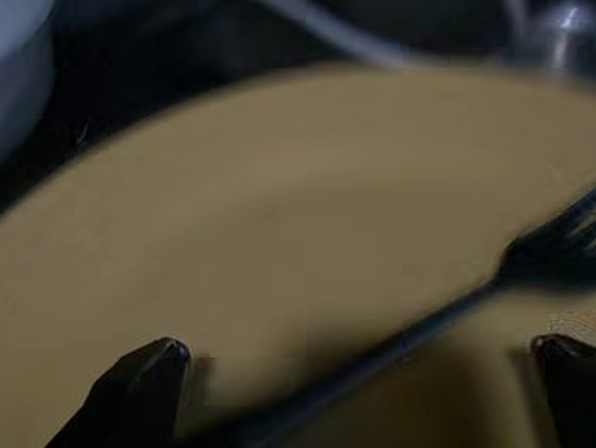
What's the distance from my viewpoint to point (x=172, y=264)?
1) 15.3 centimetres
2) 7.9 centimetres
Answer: 1
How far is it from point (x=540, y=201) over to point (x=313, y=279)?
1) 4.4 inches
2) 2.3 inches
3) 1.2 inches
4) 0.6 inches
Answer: 2
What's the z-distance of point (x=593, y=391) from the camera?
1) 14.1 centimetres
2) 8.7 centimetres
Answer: 2
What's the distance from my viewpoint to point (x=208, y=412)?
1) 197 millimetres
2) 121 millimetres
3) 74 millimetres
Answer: 2
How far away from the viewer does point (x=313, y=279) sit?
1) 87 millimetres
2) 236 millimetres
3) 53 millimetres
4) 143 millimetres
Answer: 4
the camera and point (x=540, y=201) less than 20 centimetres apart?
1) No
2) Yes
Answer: 2
